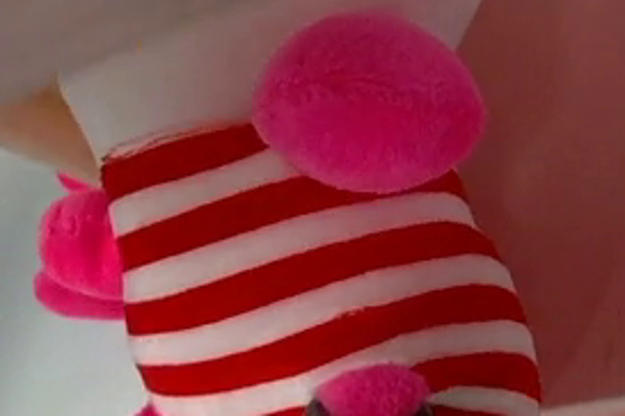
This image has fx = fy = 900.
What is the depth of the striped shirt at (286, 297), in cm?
15.1
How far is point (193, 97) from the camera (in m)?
0.14
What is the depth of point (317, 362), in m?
0.14
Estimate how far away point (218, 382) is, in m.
0.15
